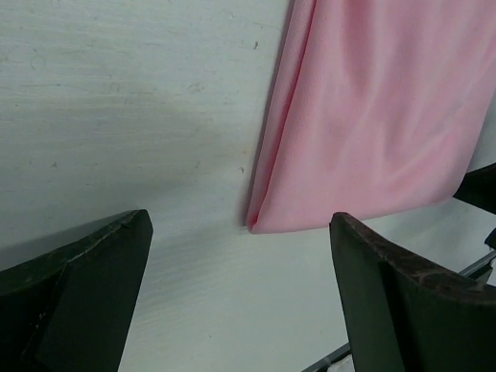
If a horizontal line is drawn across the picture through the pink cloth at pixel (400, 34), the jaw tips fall below it.
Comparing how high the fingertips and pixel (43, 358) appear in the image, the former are higher.
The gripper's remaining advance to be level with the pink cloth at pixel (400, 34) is 11 centimeters.
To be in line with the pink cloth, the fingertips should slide 8 centimeters to the right.
